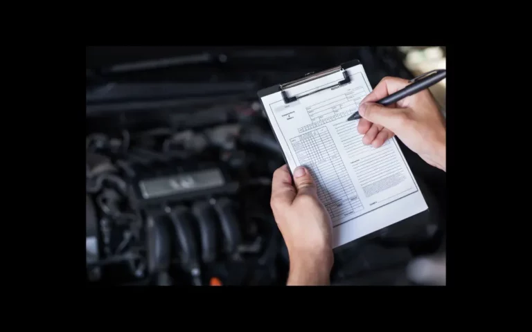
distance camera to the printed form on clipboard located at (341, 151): 30.5 inches
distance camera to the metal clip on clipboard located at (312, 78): 30.8 inches
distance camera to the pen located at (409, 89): 30.2 inches
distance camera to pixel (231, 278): 33.2 inches
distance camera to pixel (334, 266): 31.7 inches
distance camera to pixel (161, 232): 32.2 inches
